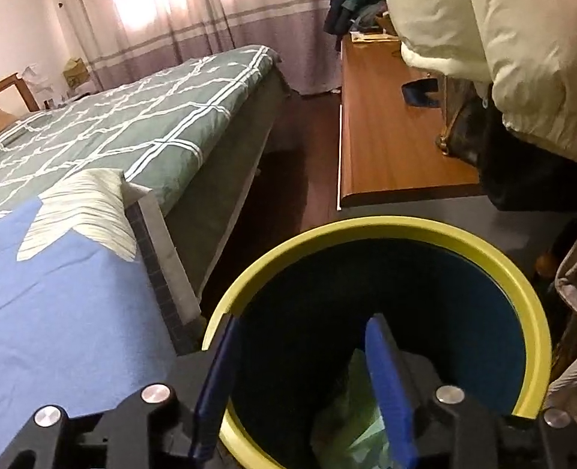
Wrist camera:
[request] Depth check: which is nearer the camera, the bin located at x=514, y=285 or the surface at x=249, y=385?
[reply] The bin located at x=514, y=285 sits closer.
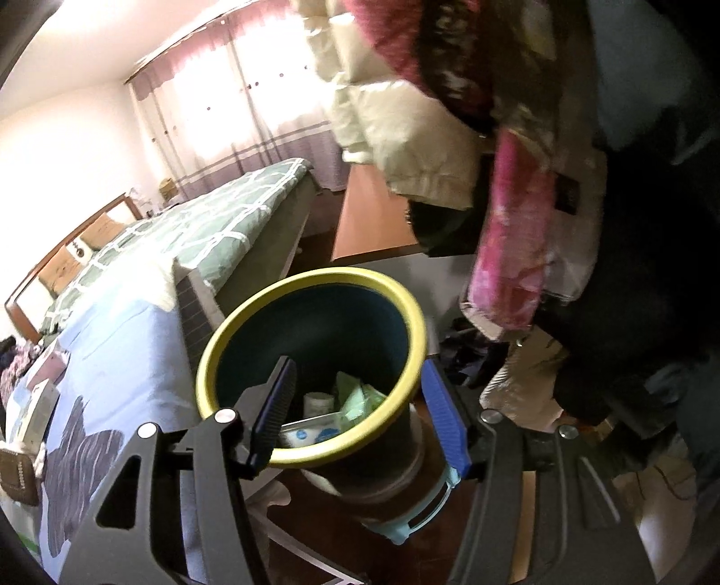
[request] Depth check: which is nearer the camera, the white cup located at x=318, y=405 or the surface at x=176, y=128?
[reply] The white cup located at x=318, y=405 sits closer.
